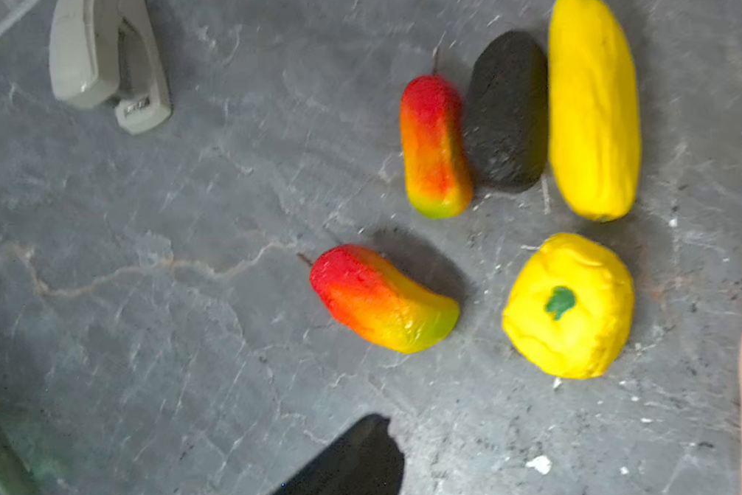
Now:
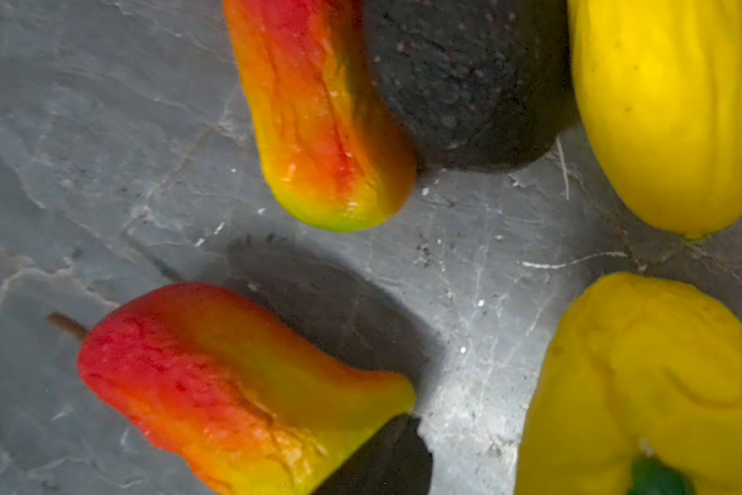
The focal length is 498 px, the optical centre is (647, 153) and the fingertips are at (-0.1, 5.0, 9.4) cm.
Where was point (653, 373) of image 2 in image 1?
[565, 256]
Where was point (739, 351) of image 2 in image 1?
[607, 256]
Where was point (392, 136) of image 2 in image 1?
[465, 173]
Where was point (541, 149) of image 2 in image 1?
[534, 180]
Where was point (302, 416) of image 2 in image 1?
[411, 297]
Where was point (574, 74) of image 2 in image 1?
[548, 145]
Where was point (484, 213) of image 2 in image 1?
[504, 219]
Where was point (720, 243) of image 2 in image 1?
[626, 237]
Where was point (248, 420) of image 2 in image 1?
[388, 293]
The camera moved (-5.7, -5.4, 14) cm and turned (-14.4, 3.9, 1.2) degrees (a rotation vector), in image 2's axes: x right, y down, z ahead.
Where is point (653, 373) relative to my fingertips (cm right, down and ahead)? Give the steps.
Same point in image 1: (565, 256)
Lens distortion: small
Corrected for the turn = (565, 256) rotated by (14.4, -3.9, -1.2) degrees = (532, 132)
Shift in y = 132 - 373 = -241 px
Pixels from centre = 132 - 153 = -21 px
Depth = (focal length · move down - pixels from centre · move ahead) / shift = (498 · (-5.4) - (-21) · 14) / (-241) = (-2689.2 - (-294)) / (-241) = -2395.2 / (-241) = 9.9 cm
Right of the camera ≈ 0.1 cm
Down from the camera ≈ 4.1 cm
Offset = (right, down, depth) - fingertips = (0.1, 4.1, 9.9) - (-0.1, 5.0, 9.4) = (0.2, -0.9, 0.5) cm
Would the fingertips close on that exact spot? maybe
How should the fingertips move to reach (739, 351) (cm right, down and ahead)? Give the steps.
Same point in image 1: (607, 256)
Lens distortion: small
Corrected for the turn = (607, 256) rotated by (14.4, -3.9, -1.2) degrees = (574, 131)
Shift in y = 131 - 351 = -220 px
Pixels from centre = 131 - 153 = -22 px
Depth = (focal length · move down - pixels from centre · move ahead) / shift = (498 · (-5.4) - (-22) · 14) / (-220) = (-2689.2 - (-308)) / (-220) = -2381.2 / (-220) = 10.8 cm
Right of the camera ≈ 2.0 cm
Down from the camera ≈ 4.0 cm
Offset = (right, down, depth) - fingertips = (2.0, 4.0, 10.8) - (-0.1, 5.0, 9.4) = (2.1, -1.0, 1.4) cm
Would the fingertips close on that exact spot? no
